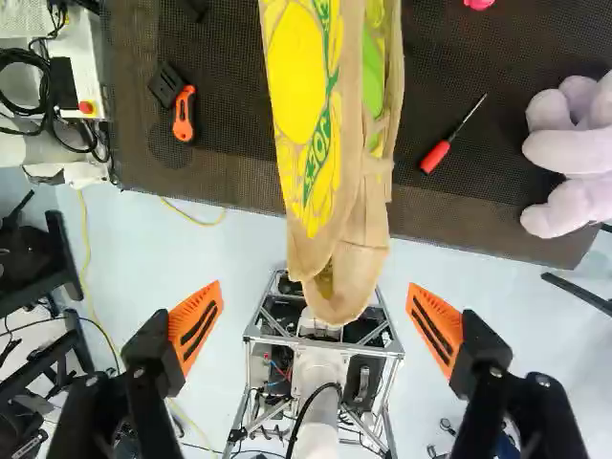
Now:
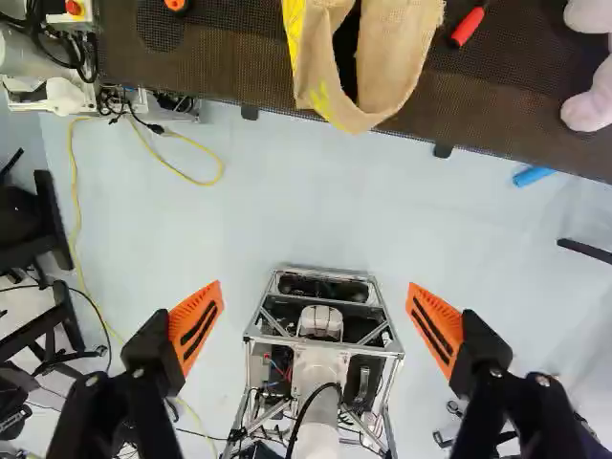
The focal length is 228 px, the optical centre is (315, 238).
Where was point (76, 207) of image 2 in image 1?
[86, 244]
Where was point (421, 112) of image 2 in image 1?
[397, 218]
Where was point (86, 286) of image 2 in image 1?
[97, 316]
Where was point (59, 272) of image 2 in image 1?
[70, 302]
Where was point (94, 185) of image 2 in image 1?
[103, 225]
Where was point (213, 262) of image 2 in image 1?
hidden
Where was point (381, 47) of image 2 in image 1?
[346, 265]
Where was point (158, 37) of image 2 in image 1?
[168, 157]
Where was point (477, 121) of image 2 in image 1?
[446, 225]
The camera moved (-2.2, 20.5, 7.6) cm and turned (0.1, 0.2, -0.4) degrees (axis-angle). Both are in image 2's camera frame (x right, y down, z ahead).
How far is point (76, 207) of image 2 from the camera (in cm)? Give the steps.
Match in image 1: (86, 244)
Lens distortion: too large to triangulate
Depth ~ 126.3 cm
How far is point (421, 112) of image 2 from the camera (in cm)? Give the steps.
Match in image 1: (397, 218)
Lens distortion: small
With the camera's turn undone = (397, 218) rotated by (-0.1, -0.2, 0.4) degrees = (396, 219)
Disparity in y = 219 - 112 = 107 px
Pixels from centre = 219 - 238 = -19 px
Depth = (focal length * move down - pixels from centre * move ahead) / disparity = (228 * 20.5 - (-19) * 7.6) / 107 = (4674 - (-144.4)) / 107 = 4818.4 / 107 = 45.0 cm
